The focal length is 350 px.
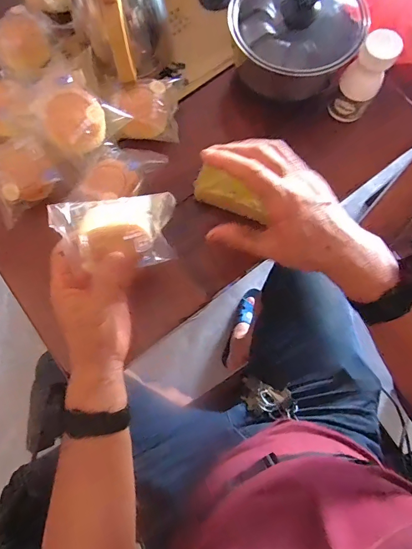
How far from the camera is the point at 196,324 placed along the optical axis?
1.081 metres

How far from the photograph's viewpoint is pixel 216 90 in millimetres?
535

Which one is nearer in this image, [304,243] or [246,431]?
[304,243]

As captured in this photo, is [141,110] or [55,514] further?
[141,110]

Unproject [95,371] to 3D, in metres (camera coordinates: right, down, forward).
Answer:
(-0.114, 0.099, 0.357)

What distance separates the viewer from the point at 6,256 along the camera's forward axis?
448 millimetres

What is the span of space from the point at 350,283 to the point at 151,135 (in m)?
0.316

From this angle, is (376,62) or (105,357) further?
(376,62)

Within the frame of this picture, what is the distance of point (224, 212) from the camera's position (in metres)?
0.469

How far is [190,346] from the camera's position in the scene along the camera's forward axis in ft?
3.507

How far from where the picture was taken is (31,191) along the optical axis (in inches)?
17.42

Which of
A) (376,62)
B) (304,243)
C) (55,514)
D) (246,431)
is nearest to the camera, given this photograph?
(304,243)

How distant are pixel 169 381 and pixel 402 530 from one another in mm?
809

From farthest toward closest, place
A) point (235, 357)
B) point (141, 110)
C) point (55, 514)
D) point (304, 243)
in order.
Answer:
point (235, 357) > point (141, 110) > point (55, 514) > point (304, 243)

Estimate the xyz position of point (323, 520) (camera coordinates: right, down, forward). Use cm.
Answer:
(10.3, 21.7, 31.8)

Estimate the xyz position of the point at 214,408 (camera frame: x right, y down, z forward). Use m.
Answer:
(0.014, 0.239, 0.632)

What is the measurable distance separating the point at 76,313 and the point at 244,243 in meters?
0.183

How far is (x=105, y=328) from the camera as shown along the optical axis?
35.3 cm

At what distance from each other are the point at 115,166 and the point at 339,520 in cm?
43.0

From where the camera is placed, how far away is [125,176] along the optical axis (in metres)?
0.434

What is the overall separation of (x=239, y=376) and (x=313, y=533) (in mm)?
344

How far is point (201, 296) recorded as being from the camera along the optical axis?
487 mm

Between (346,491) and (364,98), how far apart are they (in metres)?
0.449
